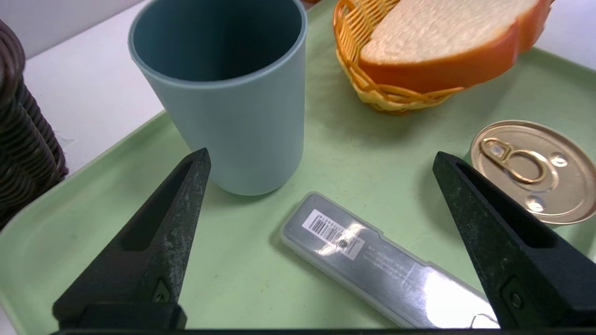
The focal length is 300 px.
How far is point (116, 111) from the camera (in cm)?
24.4
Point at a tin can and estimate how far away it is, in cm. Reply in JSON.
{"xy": [535, 170], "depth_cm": 16.4}
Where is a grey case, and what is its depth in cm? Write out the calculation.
Pixel: (386, 267)
Opposite edges: (372, 306), (406, 251)
Size in the image = sqrt((406 - 372)^2 + (306 - 251)^2) = 65 px
Real size: about 3.4 cm
Depth = focal length * real size / size in the image = 300 * 3.4 / 65 = 15.7 cm
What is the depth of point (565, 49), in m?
0.267
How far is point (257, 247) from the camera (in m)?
0.180
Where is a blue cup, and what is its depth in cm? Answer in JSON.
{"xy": [233, 88], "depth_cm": 10.5}
